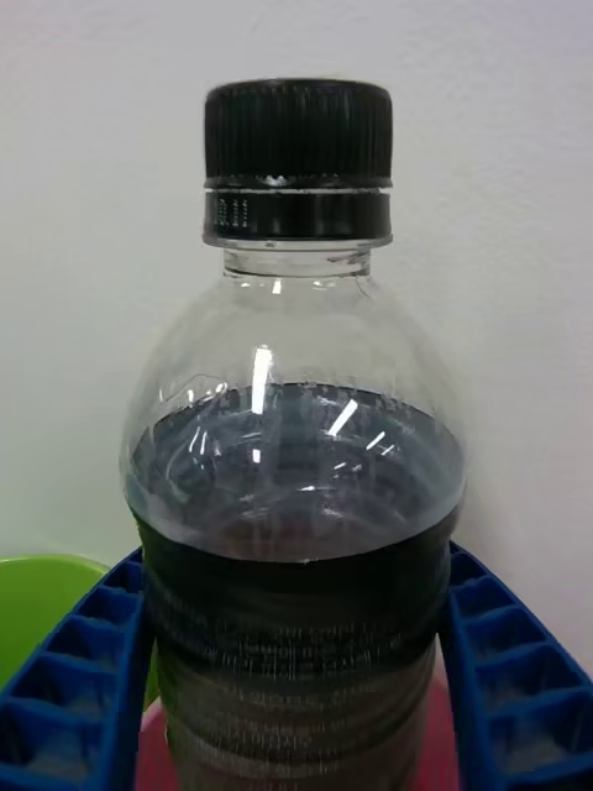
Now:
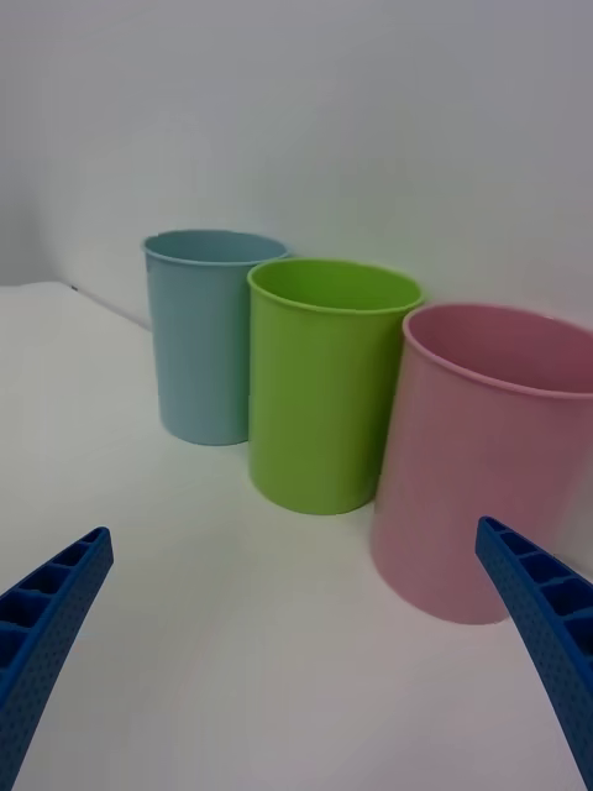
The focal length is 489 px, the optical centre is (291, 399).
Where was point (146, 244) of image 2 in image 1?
out of view
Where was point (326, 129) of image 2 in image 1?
out of view
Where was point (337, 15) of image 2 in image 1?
out of view
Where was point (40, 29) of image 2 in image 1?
out of view
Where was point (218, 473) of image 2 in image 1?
out of view
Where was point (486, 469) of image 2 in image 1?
out of view
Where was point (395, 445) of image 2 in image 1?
out of view
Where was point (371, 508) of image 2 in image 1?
out of view
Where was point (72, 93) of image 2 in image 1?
out of view
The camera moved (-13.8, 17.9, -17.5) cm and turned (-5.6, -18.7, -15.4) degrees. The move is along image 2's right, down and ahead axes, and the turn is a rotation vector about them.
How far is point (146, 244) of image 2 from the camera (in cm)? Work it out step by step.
Match in image 1: out of view, so can't triangulate
Estimated depth ≈ 53.1 cm
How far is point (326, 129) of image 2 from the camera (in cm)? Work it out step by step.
Match in image 1: out of view, so can't triangulate
Estimated depth ≈ 49.4 cm
